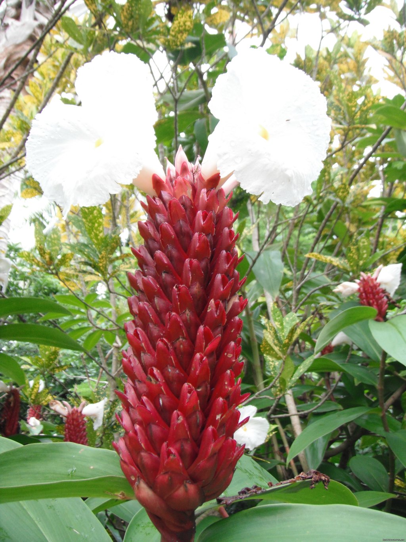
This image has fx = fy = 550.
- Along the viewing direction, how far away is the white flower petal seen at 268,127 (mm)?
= 286
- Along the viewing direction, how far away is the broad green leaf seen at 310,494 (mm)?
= 295
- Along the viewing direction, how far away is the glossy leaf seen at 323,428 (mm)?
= 435
